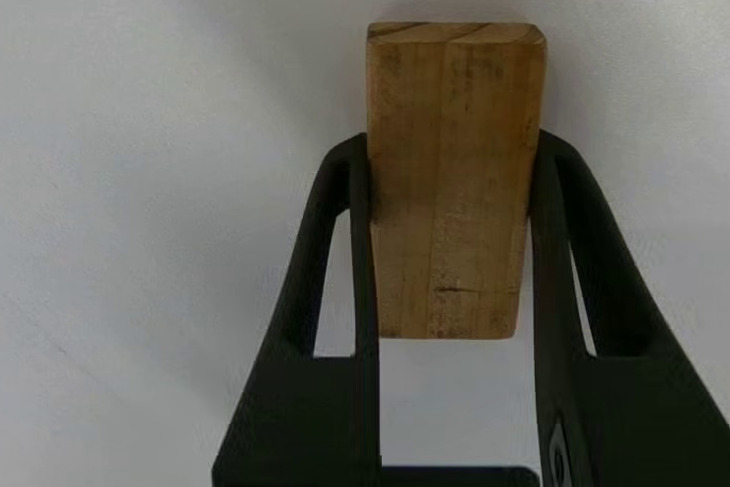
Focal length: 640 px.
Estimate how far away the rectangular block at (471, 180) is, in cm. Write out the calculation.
Actual size ~ 3.4 cm
Endpoints: (371, 180), (531, 180)
Size in pixels = 531 - 371 = 160 px
Distance from the camera = focal length * actual size / size in pixels = 640 * 3.4 / 160 = 13.6 cm
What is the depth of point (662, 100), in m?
0.12
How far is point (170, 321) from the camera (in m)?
0.14
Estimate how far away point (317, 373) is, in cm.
9.5
